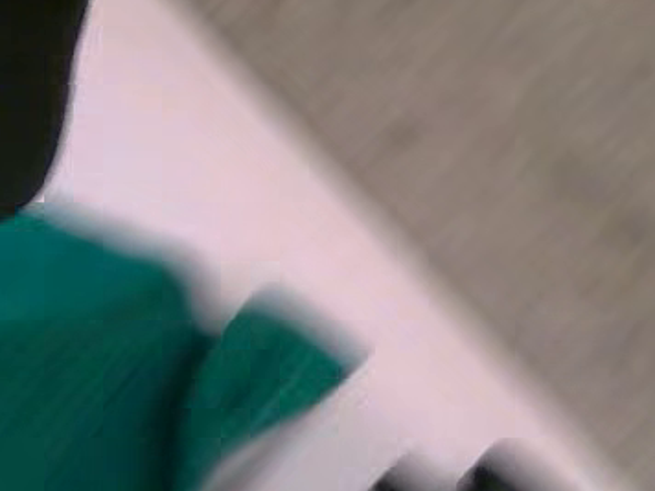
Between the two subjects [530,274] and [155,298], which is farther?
[530,274]

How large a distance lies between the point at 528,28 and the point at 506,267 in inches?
7.88

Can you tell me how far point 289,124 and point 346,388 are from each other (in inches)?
11.48

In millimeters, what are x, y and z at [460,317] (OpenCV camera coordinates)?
(117, 62, 638)

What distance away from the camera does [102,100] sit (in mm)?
466

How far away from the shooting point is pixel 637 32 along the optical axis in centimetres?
52.6

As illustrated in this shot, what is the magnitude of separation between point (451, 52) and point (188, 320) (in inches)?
13.06

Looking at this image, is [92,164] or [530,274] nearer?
[92,164]

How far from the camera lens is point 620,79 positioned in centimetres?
53.9

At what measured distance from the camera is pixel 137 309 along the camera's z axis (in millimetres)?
357

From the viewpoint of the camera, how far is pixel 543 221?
1.938 feet

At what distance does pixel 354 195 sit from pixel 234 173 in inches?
5.99

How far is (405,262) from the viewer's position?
0.637 m

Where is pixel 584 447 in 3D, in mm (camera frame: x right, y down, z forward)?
(221, 174, 627)

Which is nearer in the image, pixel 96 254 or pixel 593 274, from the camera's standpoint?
pixel 96 254

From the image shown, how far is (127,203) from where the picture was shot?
41.5 cm

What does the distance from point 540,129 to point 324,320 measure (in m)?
0.243

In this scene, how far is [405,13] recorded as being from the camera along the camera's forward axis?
23.23 inches

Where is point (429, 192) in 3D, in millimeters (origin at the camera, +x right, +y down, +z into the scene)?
(88, -46, 621)

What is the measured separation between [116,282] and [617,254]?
39.7 cm

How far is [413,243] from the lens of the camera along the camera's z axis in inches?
25.12
